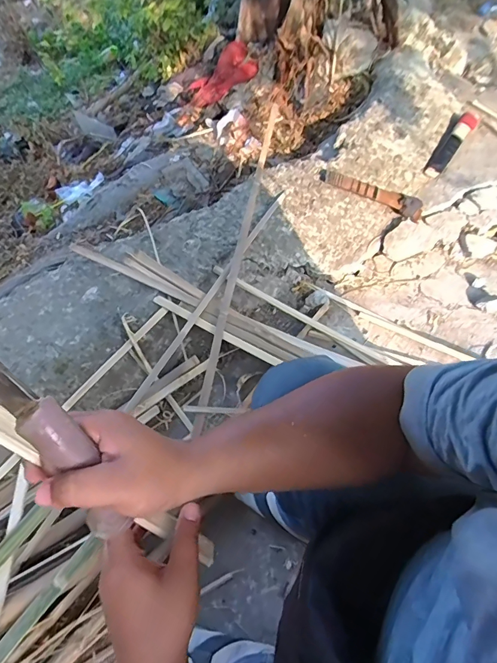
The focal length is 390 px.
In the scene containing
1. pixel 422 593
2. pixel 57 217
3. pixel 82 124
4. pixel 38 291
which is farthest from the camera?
pixel 82 124

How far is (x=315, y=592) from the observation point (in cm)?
32.3

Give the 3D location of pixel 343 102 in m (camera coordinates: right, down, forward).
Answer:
(0.435, -1.049, 1.792)

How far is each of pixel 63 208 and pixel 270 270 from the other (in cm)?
115.5

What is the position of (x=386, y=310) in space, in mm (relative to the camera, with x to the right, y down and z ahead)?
(392, -59, 1111)

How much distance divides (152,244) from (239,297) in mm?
281

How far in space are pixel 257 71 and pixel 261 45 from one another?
0.189m

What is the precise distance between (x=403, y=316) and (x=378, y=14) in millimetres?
1996

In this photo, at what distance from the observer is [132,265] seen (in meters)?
1.012

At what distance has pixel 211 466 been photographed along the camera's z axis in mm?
320

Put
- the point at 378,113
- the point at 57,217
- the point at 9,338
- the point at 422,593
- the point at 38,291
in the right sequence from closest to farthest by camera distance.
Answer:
the point at 422,593 < the point at 9,338 < the point at 38,291 < the point at 378,113 < the point at 57,217

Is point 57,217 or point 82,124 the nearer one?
point 57,217

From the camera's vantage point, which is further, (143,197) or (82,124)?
(82,124)

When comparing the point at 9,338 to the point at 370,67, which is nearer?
the point at 9,338

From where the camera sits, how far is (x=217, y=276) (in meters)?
1.047

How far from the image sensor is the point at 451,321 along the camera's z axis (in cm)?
109.9

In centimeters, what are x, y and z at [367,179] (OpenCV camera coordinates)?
(38.4, -48.8, 125.9)

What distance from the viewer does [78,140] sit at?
2.333 meters

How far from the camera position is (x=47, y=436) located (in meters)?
0.272

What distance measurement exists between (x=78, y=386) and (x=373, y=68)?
75.76 inches

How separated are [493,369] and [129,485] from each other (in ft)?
0.970

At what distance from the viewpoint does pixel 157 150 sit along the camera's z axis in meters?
1.715

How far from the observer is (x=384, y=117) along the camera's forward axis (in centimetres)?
143.9
